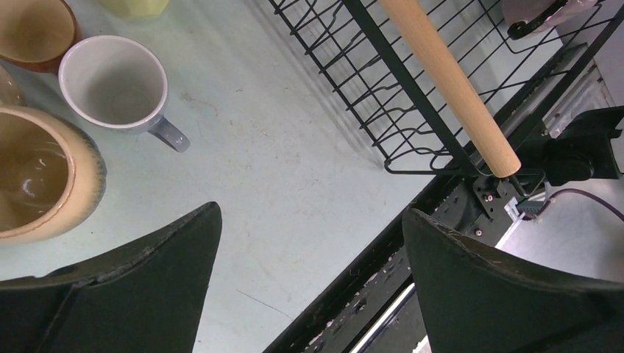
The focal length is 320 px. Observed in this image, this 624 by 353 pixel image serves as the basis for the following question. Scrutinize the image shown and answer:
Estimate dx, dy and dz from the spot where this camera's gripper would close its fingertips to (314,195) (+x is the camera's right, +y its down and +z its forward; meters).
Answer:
(0.003, 0.003, 0.228)

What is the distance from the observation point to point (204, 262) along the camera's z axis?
0.420ft

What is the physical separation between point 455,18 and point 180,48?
15.07 inches

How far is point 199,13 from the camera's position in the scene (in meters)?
0.335

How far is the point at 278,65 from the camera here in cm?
36.6

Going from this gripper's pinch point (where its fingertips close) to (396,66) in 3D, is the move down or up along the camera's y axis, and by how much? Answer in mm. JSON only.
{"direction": "up", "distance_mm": 104}

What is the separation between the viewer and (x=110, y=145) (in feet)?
0.984

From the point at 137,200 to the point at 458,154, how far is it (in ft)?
0.981

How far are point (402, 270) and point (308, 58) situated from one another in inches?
11.66

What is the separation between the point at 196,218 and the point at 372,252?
0.322 meters

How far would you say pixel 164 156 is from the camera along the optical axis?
31.7cm

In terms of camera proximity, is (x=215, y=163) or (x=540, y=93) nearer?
(x=215, y=163)

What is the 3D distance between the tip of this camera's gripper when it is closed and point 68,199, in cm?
17.7

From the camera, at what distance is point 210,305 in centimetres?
32.8

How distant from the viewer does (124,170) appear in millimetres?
303

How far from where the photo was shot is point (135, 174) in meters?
0.307

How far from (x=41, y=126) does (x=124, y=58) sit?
0.079 m

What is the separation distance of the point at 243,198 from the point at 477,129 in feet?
0.777

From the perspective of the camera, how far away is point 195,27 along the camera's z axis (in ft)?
1.093

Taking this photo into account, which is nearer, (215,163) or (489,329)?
(489,329)

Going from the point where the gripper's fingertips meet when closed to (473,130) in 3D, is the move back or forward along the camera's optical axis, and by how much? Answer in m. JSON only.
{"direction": "forward", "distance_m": 0.063}

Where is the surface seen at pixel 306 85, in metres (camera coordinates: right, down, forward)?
(-0.009, -0.110, 0.378)

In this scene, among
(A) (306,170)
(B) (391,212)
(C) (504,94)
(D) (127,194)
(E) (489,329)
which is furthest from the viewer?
(C) (504,94)

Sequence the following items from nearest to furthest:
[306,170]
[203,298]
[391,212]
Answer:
1. [203,298]
2. [306,170]
3. [391,212]

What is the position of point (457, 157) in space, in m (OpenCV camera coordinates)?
(0.122, -0.017, 0.267)

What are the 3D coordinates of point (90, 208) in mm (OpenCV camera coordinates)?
(-171, 24, 240)

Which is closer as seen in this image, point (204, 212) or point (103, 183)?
point (204, 212)
